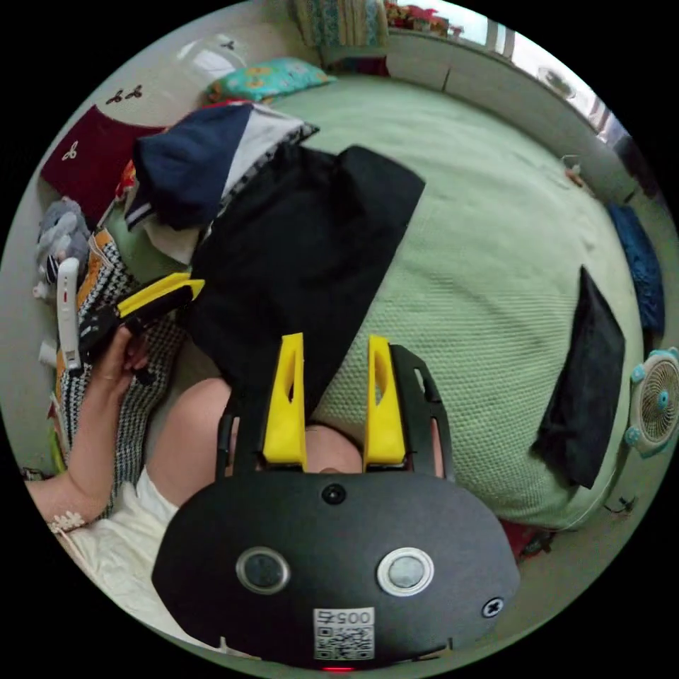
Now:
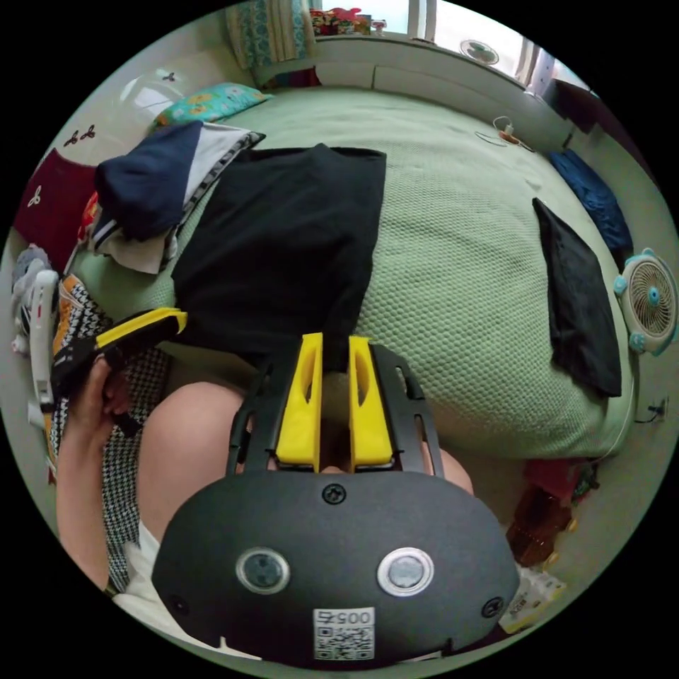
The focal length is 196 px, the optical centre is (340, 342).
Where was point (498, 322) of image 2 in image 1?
[492, 403]
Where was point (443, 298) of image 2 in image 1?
[448, 369]
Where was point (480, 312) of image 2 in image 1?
[479, 390]
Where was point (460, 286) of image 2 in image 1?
[470, 361]
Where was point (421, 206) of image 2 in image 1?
[462, 258]
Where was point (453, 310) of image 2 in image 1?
[453, 384]
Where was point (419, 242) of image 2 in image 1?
[446, 302]
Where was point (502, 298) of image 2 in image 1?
[507, 379]
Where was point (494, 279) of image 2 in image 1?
[507, 358]
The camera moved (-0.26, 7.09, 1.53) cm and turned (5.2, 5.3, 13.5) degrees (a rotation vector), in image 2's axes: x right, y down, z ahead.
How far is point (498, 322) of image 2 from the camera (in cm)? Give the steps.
In image 1: (492, 403)
Lens distortion: too large to triangulate
Depth ≈ 18.4 cm
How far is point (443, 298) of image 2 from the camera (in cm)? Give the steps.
In image 1: (448, 369)
Lens distortion: too large to triangulate
Depth ≈ 19.7 cm
